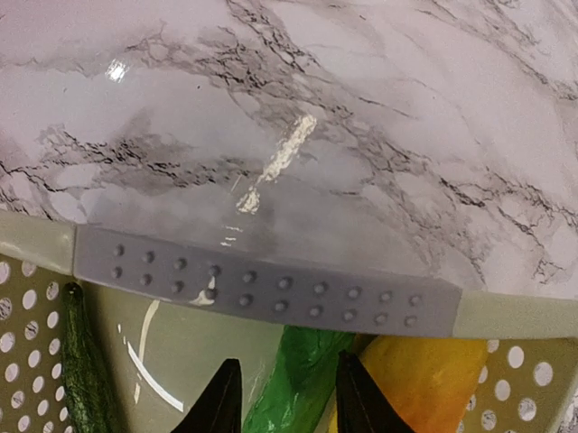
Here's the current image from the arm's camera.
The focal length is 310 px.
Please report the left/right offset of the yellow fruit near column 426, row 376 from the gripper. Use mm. right 52 mm
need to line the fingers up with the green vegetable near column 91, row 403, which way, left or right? left
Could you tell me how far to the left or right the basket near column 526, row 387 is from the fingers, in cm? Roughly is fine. right 9 cm
